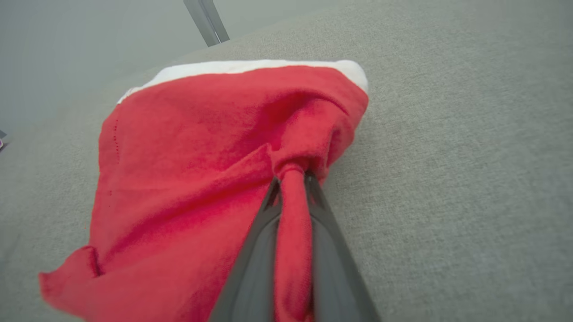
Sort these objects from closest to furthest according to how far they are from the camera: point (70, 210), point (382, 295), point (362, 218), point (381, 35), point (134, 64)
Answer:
point (382, 295)
point (362, 218)
point (70, 210)
point (381, 35)
point (134, 64)

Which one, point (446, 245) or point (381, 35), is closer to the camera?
point (446, 245)

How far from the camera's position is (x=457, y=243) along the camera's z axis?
0.107 meters

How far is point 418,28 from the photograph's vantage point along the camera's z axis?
22.3cm

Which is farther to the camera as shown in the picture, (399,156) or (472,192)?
(399,156)

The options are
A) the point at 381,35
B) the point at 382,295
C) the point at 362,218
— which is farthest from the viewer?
the point at 381,35

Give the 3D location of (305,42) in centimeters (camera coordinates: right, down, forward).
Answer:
(2.3, -14.2, 26.5)

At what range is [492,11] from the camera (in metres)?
0.214

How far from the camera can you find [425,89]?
16.8 centimetres

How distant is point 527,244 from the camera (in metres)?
0.098

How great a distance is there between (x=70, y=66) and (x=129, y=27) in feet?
0.881

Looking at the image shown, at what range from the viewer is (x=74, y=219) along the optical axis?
0.184 meters

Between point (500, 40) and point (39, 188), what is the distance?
48.4 cm

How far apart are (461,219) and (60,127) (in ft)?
1.625

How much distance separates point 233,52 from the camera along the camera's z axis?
30.7 cm

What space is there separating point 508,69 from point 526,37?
0.174ft

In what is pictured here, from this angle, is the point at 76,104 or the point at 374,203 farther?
the point at 76,104

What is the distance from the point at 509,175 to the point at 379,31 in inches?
7.50

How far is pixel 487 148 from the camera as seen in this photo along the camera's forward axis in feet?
0.424

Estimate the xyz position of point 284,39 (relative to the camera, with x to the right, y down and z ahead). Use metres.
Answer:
(-0.003, -0.159, 0.288)

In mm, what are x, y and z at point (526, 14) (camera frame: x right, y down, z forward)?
(235, -143, 198)

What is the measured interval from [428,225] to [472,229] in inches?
0.79

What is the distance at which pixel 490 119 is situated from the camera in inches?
5.48
